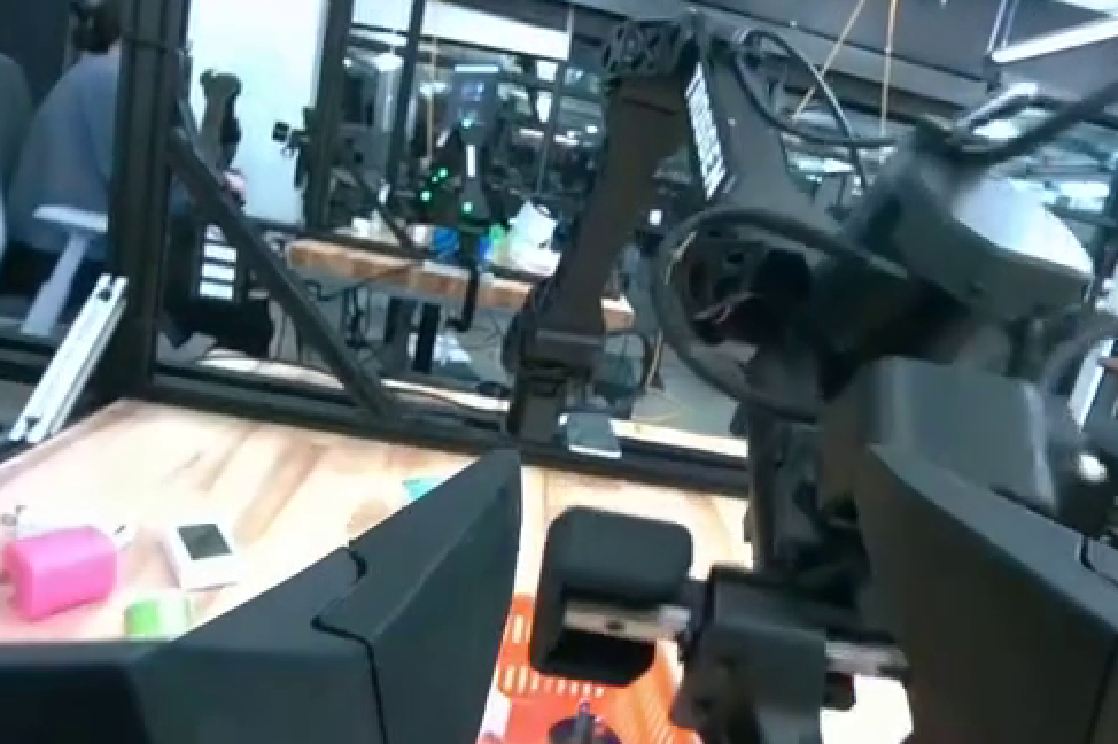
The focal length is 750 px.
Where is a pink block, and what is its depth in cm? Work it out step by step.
Position in the image: (60, 563)
Opposite edges: (54, 534), (70, 608)
Apparent span = √((70 - 54)² + (608 - 534)²) = 76 px
Actual span ≈ 3.9 cm
Depth = focal length × actual span / apparent span = 750 × 3.9 / 76 = 38.5 cm
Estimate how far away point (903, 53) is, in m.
4.113
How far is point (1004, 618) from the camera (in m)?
0.072
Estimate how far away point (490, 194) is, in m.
1.891
